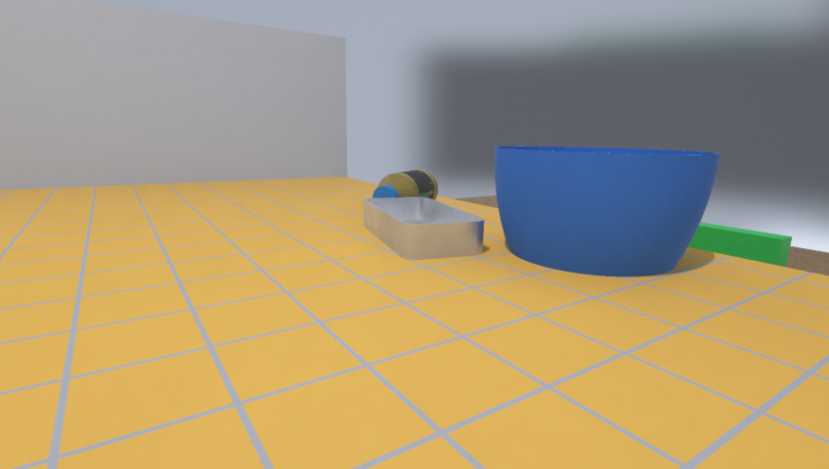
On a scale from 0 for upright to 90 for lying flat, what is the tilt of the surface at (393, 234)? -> 0 degrees.
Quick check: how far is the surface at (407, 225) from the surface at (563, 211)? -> 127 millimeters.
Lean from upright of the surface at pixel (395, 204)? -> 0 degrees.
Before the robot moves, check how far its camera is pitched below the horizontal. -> 13 degrees.
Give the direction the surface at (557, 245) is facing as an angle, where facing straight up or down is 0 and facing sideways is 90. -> 73 degrees.
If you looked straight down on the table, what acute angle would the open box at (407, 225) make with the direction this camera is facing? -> 20 degrees.
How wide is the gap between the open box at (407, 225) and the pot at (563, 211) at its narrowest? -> 16 millimeters.
